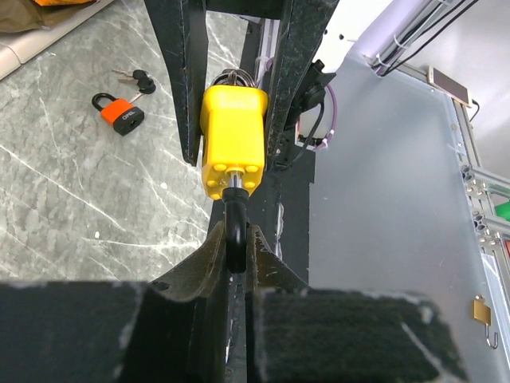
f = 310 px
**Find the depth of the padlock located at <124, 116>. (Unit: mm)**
432 mm

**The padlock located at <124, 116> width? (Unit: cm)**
4.1 cm

